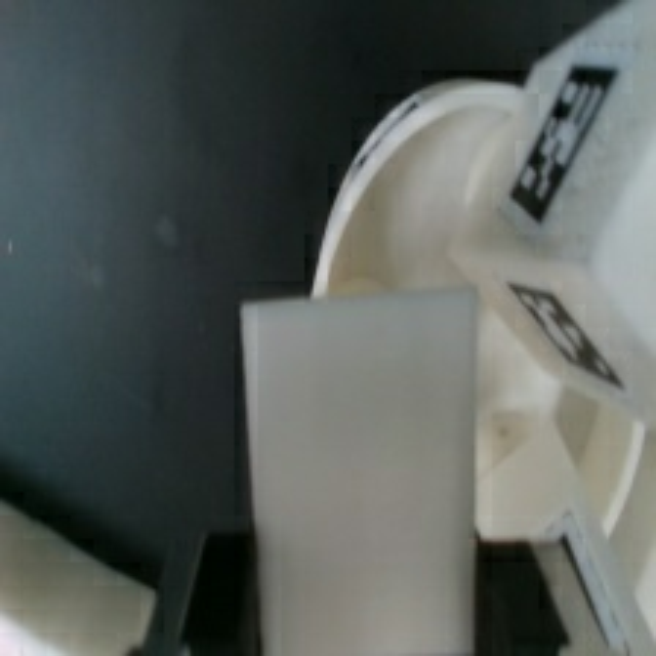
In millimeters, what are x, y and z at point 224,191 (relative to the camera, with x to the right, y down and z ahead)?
(-39, -26, 164)

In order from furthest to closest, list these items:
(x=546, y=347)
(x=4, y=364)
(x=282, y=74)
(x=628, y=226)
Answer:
(x=4, y=364) > (x=282, y=74) > (x=546, y=347) > (x=628, y=226)

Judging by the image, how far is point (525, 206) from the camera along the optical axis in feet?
0.371

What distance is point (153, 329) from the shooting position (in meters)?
0.175

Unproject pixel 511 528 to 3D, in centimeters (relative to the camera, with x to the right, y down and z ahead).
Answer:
(5.3, 3.4, 13.7)

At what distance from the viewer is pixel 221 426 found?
0.592ft

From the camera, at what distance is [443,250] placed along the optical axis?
157 millimetres

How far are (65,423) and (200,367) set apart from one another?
57 millimetres

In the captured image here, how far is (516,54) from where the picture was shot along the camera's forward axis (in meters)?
0.151

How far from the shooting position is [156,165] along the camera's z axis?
164 millimetres

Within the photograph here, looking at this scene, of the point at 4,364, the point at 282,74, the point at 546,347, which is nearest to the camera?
the point at 546,347

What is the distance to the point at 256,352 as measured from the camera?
7.9 cm

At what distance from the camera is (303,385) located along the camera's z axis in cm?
7.9

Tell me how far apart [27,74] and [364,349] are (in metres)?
0.148

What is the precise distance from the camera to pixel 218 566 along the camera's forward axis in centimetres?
7.8

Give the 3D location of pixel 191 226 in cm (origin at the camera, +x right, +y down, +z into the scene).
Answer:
(-5.1, -1.9, 16.7)

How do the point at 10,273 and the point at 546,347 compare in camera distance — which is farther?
the point at 10,273

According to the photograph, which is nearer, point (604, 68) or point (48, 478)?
point (604, 68)

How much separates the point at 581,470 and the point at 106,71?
0.185 metres

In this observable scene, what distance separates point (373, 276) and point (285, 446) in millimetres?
87

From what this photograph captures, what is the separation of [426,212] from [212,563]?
10.2 centimetres

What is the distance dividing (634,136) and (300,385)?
6.3 cm

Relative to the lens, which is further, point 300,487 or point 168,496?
point 168,496
